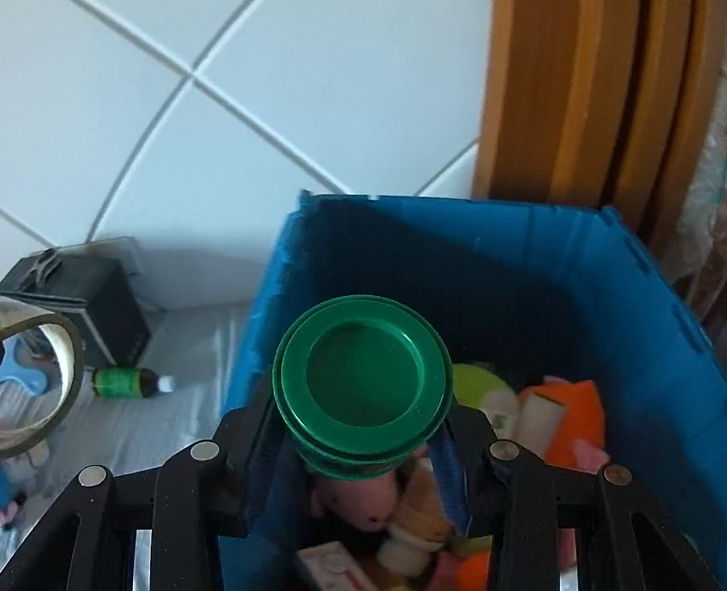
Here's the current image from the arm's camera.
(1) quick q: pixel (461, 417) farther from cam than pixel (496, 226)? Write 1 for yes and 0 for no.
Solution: 0
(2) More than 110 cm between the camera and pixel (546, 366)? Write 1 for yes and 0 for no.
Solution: 0
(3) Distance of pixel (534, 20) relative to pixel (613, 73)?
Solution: 13.7 cm
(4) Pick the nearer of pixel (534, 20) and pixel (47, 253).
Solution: pixel (534, 20)
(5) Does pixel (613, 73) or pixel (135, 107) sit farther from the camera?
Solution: pixel (135, 107)
